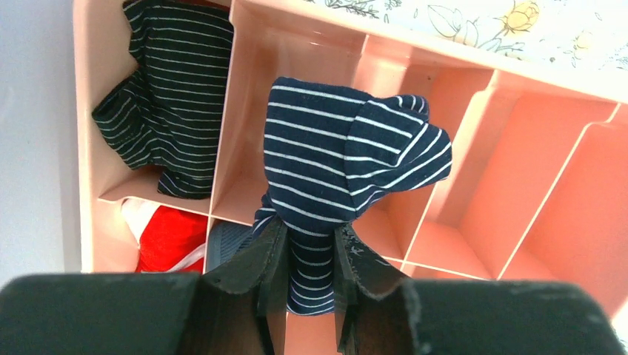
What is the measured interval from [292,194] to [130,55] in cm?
12.4

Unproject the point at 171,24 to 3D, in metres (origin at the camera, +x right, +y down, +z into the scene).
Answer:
(-0.071, -0.078, 0.156)

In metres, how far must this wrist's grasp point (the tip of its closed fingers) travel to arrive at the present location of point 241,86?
0.087

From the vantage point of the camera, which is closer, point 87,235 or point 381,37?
point 381,37

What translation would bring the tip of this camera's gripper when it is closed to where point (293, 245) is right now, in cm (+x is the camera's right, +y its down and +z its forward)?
(-0.6, 0.6, -2.7)

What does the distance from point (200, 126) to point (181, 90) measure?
0.021m

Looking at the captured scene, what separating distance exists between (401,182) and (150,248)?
0.174 m

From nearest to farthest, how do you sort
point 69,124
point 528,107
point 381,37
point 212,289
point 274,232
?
point 212,289 → point 274,232 → point 381,37 → point 69,124 → point 528,107

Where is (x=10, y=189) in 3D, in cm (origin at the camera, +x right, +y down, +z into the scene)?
(-15.2, 0.4, 15.7)

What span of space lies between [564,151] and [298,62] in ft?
0.546

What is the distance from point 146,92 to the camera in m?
0.176

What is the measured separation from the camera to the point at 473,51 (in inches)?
5.75

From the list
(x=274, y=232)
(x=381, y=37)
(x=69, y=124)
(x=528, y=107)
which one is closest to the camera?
(x=274, y=232)

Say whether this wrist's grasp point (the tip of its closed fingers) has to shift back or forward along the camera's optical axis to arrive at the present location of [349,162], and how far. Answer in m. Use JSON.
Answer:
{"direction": "back", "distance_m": 0.035}

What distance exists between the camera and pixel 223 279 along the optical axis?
0.240 feet

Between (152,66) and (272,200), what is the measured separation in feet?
0.345

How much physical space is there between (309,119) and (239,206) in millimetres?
103

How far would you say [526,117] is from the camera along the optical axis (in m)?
0.206

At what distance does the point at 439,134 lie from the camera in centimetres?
11.7

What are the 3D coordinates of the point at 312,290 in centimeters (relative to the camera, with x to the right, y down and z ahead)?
(-0.1, 4.3, 12.5)

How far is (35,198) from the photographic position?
0.552 ft

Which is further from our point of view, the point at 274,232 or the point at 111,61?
the point at 111,61

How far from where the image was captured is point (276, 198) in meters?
0.121

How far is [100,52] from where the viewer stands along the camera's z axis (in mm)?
151

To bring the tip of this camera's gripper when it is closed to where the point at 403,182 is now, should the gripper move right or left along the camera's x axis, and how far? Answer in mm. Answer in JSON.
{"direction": "right", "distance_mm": 35}

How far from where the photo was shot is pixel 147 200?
0.186 meters

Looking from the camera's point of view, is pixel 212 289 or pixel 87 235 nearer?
pixel 212 289
